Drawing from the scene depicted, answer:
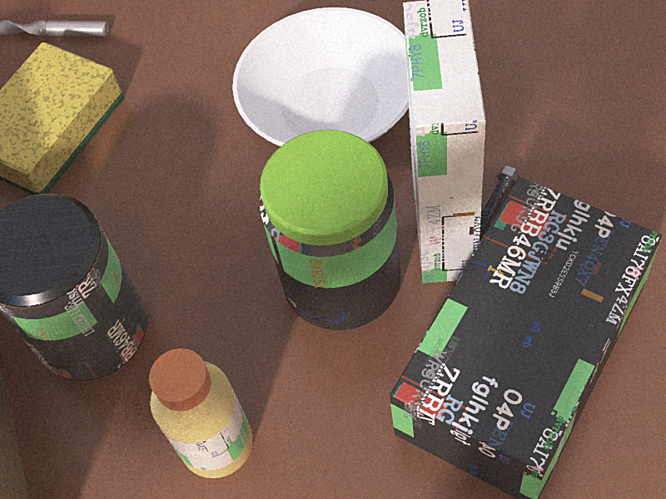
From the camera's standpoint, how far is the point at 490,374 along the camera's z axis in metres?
0.54

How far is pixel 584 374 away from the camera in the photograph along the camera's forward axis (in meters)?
0.53

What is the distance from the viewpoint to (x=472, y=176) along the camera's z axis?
541mm

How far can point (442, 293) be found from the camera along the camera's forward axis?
638mm

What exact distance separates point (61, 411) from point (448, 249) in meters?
0.26

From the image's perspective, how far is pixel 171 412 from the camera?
1.712ft

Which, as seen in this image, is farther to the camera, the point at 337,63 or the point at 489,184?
the point at 337,63

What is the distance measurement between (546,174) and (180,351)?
0.29 metres

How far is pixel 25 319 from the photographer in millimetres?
555

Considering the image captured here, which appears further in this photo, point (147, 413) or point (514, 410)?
point (147, 413)

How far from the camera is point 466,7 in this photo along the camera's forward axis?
0.54 m

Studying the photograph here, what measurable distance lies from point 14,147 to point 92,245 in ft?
0.59

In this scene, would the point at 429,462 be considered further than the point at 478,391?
Yes

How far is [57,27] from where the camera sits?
2.558 ft

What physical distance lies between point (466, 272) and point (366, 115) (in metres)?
0.19

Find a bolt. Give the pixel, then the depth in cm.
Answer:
(498, 194), 66.1 cm

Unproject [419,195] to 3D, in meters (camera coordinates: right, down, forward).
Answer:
(0.048, -0.030, 0.556)

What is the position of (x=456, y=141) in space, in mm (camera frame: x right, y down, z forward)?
(64, -56, 514)

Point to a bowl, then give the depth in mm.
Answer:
[323,76], 736 mm
